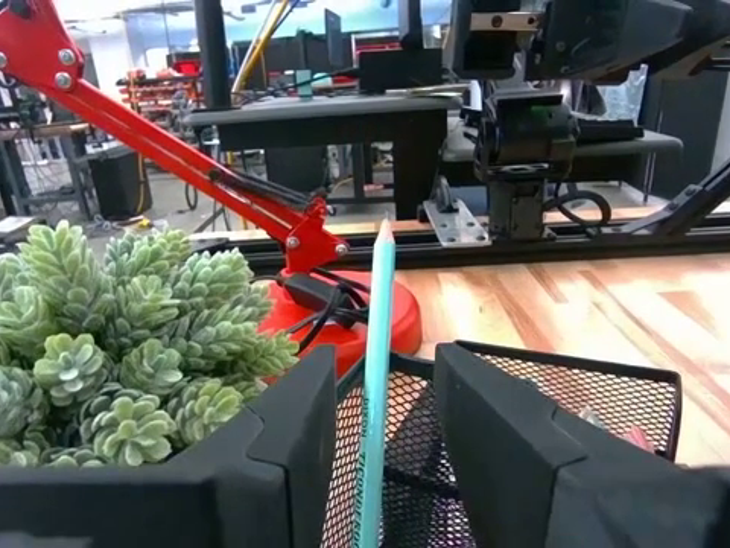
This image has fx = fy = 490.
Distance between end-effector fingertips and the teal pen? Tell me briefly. 31 mm from the fingertips.
